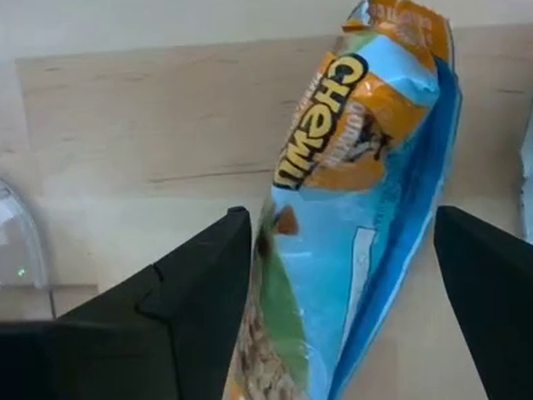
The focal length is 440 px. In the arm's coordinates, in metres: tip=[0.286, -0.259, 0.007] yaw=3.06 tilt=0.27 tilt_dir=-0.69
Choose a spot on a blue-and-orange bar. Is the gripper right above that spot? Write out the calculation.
Blue-and-orange bar: at (353, 172)
Where the gripper would land: (352, 230)
Offset right in the picture: about 0.001 m
Offset up in the picture: about 0.017 m
Picture right, in the arm's axes = (cos(yaw), sin(yaw)) = (cos(3.06), sin(3.06)) = (-0.997, 0.082)
Picture up, in the arm's axes = (-sin(yaw), cos(yaw)) = (-0.082, -0.997)
Move = offset right * picture right + offset up * picture up = 0.001 * (-0.997, 0.082) + 0.017 * (-0.082, -0.997) = (-0.002, -0.017) m
New position = tip + move = (0.286, -0.259) + (-0.002, -0.017) = (0.284, -0.276) m
Distance to move = sqrt((-0.002)^2 + (-0.017)^2) = 0.017 m
Lined up (within 0.02 m)? 0.017 < 0.02, so yes
